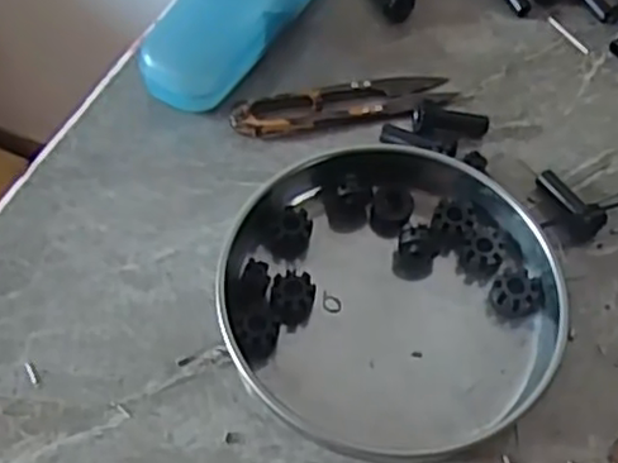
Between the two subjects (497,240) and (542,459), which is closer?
(542,459)

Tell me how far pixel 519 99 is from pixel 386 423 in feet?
0.665

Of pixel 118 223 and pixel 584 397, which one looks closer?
pixel 584 397

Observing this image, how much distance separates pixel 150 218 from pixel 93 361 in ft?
0.240

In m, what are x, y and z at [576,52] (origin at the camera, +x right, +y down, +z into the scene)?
(0.155, -0.103, 0.456)

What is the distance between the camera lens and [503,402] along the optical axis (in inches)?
12.89

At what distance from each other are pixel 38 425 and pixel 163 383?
4.9 cm

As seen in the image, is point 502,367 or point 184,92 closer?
point 502,367

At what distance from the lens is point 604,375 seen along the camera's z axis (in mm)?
341

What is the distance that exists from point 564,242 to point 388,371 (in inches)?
4.47

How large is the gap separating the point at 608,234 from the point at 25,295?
268 millimetres

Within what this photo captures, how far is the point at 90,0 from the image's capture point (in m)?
0.975

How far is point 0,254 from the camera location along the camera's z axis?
14.11 inches

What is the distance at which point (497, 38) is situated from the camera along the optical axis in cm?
45.9

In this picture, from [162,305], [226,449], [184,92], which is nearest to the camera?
[226,449]

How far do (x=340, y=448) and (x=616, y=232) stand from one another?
175 mm

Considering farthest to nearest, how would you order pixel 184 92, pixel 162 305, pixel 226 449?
pixel 184 92, pixel 162 305, pixel 226 449

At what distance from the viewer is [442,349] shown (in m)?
0.343

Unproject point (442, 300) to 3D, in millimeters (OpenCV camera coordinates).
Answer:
(59, 31, 357)

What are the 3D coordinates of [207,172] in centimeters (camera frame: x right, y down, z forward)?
(-4.9, -2.8, 38.8)

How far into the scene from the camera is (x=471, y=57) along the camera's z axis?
0.448m

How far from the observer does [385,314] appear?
0.352 metres

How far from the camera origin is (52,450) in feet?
1.018
